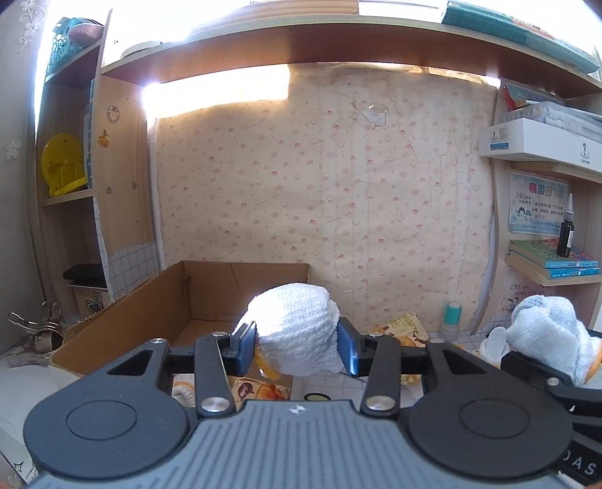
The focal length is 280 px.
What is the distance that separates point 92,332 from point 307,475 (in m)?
0.304

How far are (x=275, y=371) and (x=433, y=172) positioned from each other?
37.1 centimetres

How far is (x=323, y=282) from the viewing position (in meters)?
0.459

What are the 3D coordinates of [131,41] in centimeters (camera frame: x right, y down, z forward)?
(-28.5, -36.7, 31.0)

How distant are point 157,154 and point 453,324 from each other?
597 mm

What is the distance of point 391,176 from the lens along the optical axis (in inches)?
15.25

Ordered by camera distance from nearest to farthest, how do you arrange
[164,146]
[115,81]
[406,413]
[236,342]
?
[406,413], [236,342], [115,81], [164,146]

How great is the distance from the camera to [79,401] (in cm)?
4.7

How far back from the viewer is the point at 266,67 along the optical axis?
366mm

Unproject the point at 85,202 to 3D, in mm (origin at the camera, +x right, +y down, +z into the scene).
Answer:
(-462, -115, 476)

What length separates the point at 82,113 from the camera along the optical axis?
0.415 meters

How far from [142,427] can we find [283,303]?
10.0cm

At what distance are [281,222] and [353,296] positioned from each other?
170 millimetres

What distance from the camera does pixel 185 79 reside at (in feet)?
1.283

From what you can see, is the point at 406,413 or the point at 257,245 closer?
the point at 406,413

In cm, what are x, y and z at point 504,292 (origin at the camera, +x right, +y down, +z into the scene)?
(35.7, 6.4, 38.3)

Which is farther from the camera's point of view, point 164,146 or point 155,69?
point 164,146

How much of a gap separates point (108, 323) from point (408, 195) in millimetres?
441

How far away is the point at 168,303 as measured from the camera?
16.37 inches

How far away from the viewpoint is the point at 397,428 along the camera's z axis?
0.050m

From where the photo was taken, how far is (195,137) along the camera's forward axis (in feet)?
1.378

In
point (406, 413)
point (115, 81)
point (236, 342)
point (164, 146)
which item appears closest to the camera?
point (406, 413)
